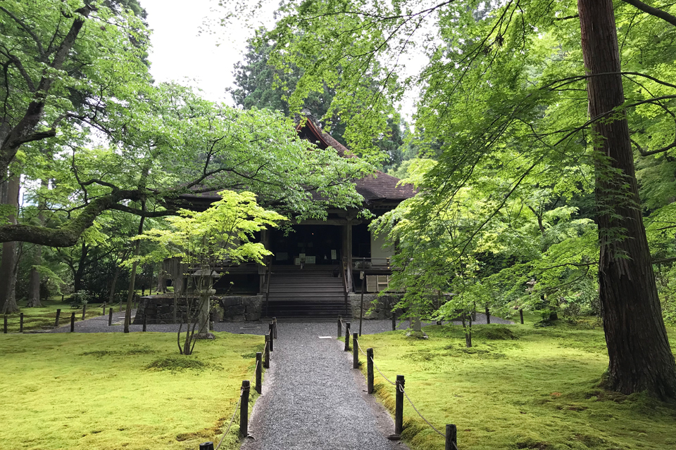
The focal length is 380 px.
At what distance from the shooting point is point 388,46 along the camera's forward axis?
5.82 meters

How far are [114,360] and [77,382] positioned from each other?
181cm

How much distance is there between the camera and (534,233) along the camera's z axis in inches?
486

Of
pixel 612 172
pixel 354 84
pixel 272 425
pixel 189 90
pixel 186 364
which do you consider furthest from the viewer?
pixel 189 90

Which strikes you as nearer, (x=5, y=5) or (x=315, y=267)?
(x=5, y=5)

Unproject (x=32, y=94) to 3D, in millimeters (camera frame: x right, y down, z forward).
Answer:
(-6696, -2865, 8305)

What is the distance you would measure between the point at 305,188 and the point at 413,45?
7835 mm

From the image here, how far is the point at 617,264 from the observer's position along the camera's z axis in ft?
15.8

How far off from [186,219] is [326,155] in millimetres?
5185

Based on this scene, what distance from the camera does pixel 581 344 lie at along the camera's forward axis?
9.67 meters

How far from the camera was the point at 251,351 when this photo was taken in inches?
375

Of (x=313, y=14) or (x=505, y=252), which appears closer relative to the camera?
(x=313, y=14)

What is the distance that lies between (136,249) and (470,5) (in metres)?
11.7

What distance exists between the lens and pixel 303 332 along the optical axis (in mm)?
12578

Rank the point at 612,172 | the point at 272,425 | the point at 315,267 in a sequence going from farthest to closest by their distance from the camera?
the point at 315,267
the point at 272,425
the point at 612,172

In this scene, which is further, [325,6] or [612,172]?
[325,6]

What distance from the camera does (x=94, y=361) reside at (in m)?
8.28

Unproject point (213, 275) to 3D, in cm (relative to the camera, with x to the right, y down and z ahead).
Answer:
(-352, 142, 1065)

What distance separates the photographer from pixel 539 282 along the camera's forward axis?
6.11 m

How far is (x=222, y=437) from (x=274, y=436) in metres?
1.02

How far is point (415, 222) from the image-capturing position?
183 inches

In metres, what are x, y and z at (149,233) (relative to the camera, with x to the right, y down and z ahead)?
(-4.90, 0.21, 9.84)

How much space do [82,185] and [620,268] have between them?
11766 mm
